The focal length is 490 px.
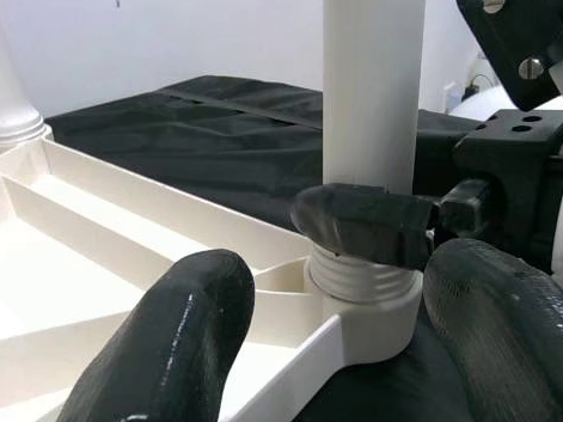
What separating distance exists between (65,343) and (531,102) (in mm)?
188

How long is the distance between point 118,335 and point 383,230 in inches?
3.88

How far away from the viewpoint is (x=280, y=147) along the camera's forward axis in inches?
16.65

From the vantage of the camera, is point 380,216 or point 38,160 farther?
point 38,160

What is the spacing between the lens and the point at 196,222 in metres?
0.278

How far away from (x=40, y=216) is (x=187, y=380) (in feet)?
0.903

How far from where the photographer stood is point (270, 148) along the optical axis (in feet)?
1.381

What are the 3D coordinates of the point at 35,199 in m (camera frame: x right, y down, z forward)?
(-0.149, -0.007, 0.300)

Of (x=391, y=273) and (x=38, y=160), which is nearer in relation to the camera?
(x=391, y=273)

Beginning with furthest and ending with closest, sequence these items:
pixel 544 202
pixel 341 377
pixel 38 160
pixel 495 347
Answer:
1. pixel 38 160
2. pixel 341 377
3. pixel 544 202
4. pixel 495 347

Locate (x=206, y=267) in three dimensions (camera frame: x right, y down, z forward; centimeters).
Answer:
(-1.3, 1.0, 8.7)

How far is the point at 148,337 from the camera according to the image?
0.211 ft

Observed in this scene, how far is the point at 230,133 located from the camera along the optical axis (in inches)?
18.16

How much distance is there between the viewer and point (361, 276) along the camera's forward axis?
17.8 cm

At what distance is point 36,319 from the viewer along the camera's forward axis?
23.1cm

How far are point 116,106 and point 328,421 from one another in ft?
1.536

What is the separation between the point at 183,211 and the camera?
28.4 centimetres

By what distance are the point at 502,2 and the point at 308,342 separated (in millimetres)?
122

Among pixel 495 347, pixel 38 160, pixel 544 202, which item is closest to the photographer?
pixel 495 347

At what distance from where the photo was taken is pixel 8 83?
0.392 metres

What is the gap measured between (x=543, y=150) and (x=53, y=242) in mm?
265

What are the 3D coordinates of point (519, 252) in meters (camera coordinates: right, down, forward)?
(0.074, 0.013, 0.148)
